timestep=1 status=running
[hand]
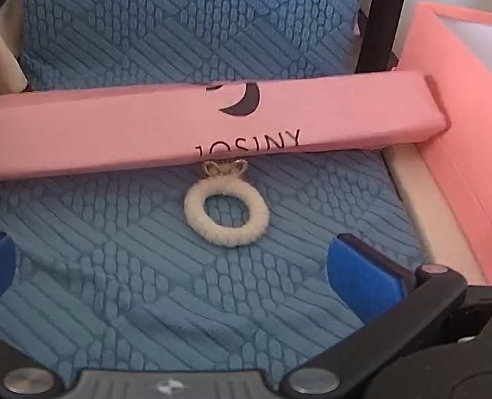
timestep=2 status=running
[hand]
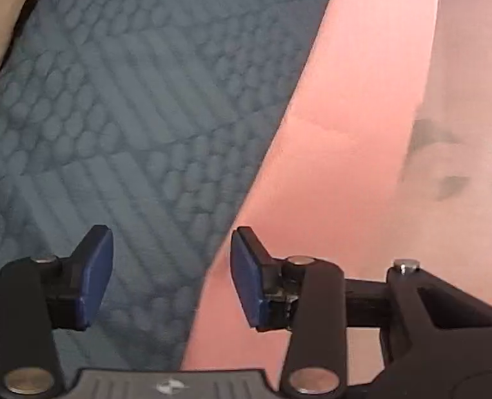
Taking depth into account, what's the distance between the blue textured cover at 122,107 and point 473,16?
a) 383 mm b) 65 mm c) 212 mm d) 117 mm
c

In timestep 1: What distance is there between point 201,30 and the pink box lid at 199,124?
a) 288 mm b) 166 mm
b

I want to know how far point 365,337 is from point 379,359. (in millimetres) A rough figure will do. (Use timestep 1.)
6 mm

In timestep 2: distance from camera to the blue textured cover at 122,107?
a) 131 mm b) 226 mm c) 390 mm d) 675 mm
b

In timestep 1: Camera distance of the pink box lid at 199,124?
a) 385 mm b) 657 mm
a

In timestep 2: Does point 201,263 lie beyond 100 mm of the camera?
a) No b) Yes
b

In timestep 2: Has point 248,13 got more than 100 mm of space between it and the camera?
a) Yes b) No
a

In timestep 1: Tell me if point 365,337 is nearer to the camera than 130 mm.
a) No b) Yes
b

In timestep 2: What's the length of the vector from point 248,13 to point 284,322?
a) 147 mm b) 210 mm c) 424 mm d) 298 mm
b

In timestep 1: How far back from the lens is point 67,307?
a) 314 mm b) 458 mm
a

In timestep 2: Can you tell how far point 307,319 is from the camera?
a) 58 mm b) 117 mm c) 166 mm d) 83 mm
d

